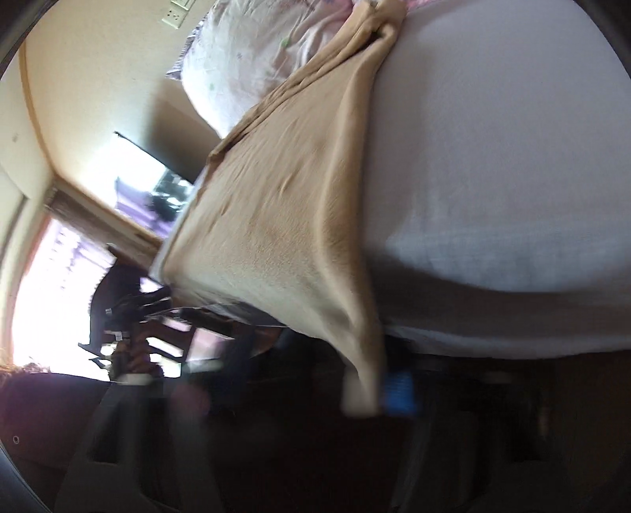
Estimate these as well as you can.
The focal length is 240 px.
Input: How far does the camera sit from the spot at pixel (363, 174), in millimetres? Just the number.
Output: 89
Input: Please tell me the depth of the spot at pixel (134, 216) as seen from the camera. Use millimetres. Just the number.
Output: 2855
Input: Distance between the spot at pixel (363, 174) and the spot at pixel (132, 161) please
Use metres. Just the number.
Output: 3.648
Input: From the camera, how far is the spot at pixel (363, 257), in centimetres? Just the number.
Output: 7.9
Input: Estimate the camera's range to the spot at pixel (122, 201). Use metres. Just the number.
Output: 2.701
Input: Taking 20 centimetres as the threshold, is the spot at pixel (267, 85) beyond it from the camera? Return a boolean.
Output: true
